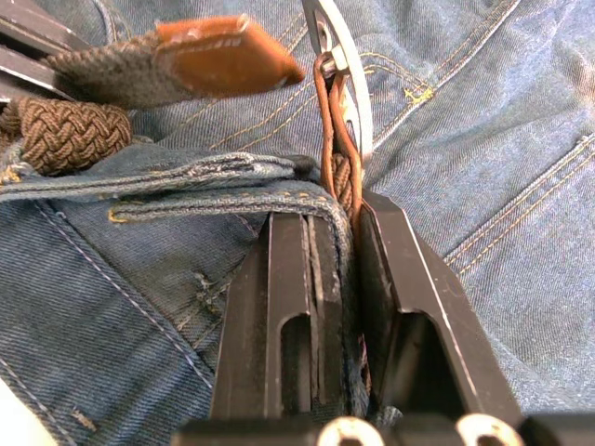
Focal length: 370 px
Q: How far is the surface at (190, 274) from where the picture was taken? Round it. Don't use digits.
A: four inches
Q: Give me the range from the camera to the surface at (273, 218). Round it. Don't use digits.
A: three inches
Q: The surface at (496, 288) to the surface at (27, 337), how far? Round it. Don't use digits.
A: six inches
